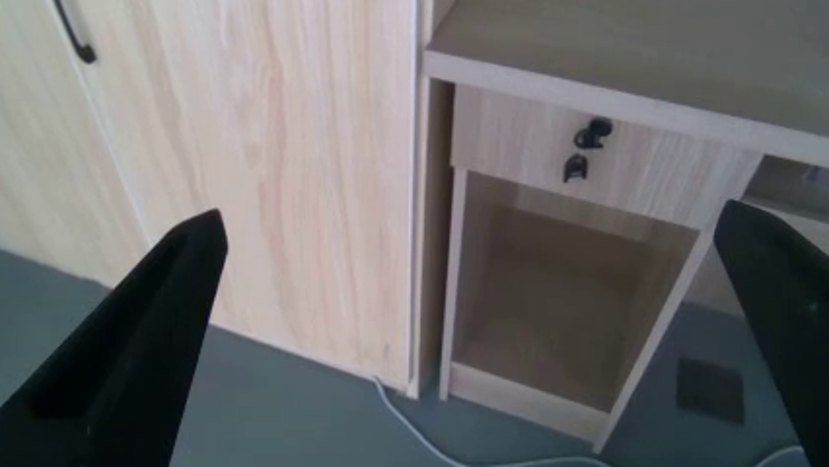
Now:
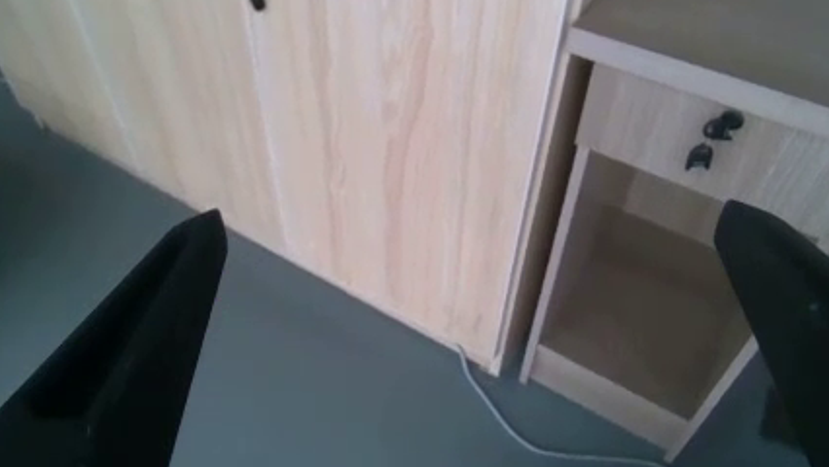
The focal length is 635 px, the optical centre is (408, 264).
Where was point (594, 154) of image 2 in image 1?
[472, 174]
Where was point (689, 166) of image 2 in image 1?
[567, 176]
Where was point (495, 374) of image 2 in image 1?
[414, 397]
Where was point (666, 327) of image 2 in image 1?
[574, 321]
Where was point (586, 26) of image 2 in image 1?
[440, 47]
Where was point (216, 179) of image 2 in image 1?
[84, 241]
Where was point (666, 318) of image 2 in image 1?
[573, 311]
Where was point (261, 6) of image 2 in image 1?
[91, 58]
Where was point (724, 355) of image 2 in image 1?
[632, 342]
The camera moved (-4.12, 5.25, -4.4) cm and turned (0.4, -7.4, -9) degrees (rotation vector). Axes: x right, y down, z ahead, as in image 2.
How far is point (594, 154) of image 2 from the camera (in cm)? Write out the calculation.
In image 1: (472, 174)
Lens distortion: small
Without the rotation = (472, 174) rotated by (-0.4, 7.4, 9) degrees = (569, 194)
Parallax in y = 194 - 154 = 40 px
Pixels from centre = 194 - 264 = -70 px
Depth = (focal length * move down - pixels from centre * move ahead) / parallax = (635 * 5.25 - (-70) * (-4.4)) / 40 = (3333.75 - 308) / 40 = 3025.75 / 40 = 75.6 cm
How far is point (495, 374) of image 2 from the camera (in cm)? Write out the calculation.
In image 1: (414, 397)
Lens distortion: small
Without the rotation = (414, 397) rotated by (-0.4, 7.4, 9) degrees = (475, 408)
Parallax in y = 408 - 374 = 34 px
Pixels from centre = 408 - 264 = 144 px
Depth = (focal length * move down - pixels from centre * move ahead) / parallax = (635 * 5.25 - 144 * (-4.4)) / 34 = (3333.75 - (-633.6)) / 34 = 3967.35 / 34 = 116.7 cm
